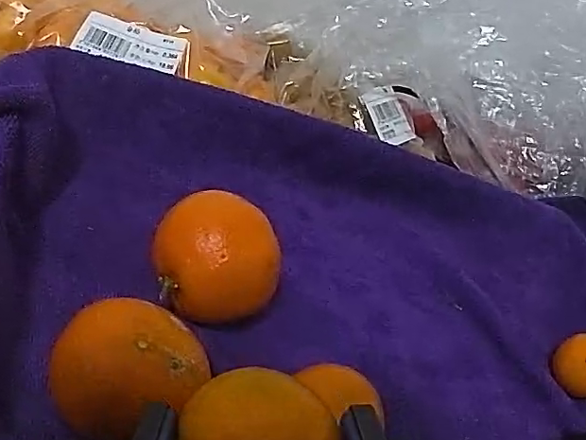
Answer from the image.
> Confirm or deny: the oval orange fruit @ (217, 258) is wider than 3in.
no
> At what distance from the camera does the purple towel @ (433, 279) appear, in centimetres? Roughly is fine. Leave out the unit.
27
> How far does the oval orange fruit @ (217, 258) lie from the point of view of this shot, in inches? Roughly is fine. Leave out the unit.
7
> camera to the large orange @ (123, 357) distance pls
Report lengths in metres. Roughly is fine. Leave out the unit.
0.13
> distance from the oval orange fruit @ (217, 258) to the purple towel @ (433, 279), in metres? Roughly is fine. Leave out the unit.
0.14
